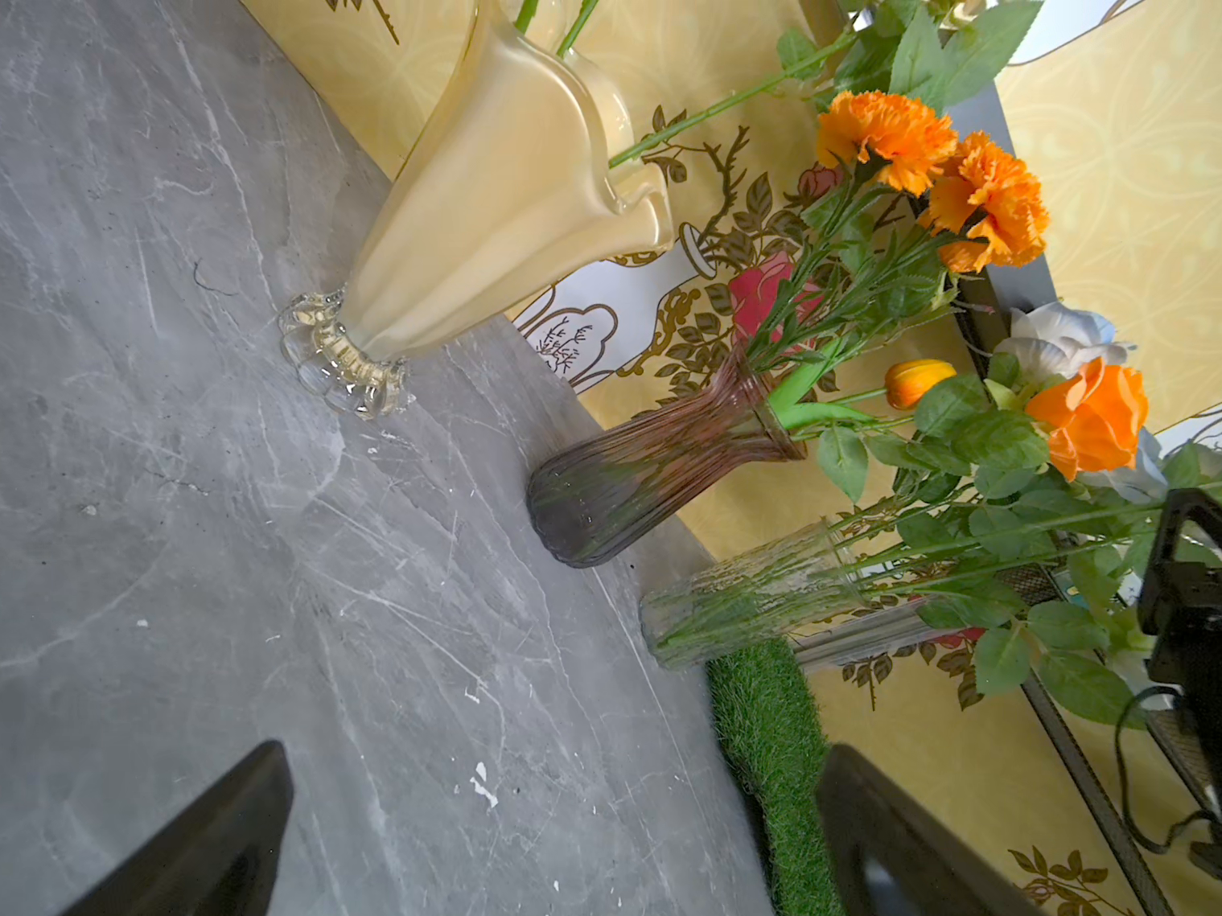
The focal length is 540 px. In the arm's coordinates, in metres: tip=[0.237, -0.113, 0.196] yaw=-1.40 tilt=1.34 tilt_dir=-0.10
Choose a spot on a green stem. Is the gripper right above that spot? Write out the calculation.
Green stem: at (845, 42)
Spot straight below the gripper: (135, 889)
Offset right in the image ≈ 0.106 m
Offset up in the image ≈ 0.388 m
Image right, in the arm's axes = (cos(yaw), sin(yaw)) = (cos(-1.40), sin(-1.40)) = (0.170, -0.985)
Image up, in the arm's axes = (-sin(yaw), cos(yaw)) = (0.985, 0.170)
Move = offset right × image right + offset up × image up = 0.106 × (0.170, -0.985) + 0.388 × (0.985, 0.170) = (0.400, -0.038) m
Goal = tip + move = (0.237, -0.113) + (0.400, -0.038) = (0.637, -0.151) m
Distance to move = √(0.400² + (-0.038)²) = 0.402 m
Lined up (within 0.02 m)? 0.402 ≥ 0.02, so no
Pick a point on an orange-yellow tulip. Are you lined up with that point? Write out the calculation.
Orange-yellow tulip: at (915, 376)
Spot straight below the gripper: (135, 889)
Offset right in the image ≈ 0.282 m
Offset up in the image ≈ 0.282 m
Image right, in the arm's axes = (cos(yaw), sin(yaw)) = (cos(-1.40), sin(-1.40)) = (0.170, -0.985)
Image up, in the arm's axes = (-sin(yaw), cos(yaw)) = (0.985, 0.170)
Move = offset right × image right + offset up × image up = 0.282 × (0.170, -0.985) + 0.282 × (0.985, 0.170) = (0.326, -0.230) m
Goal = tip + move = (0.237, -0.113) + (0.326, -0.230) = (0.563, -0.343) m
Distance to move = √(0.326² + (-0.230)²) = 0.399 m
Lined up (within 0.02 m)? 0.399 ≥ 0.02, so no
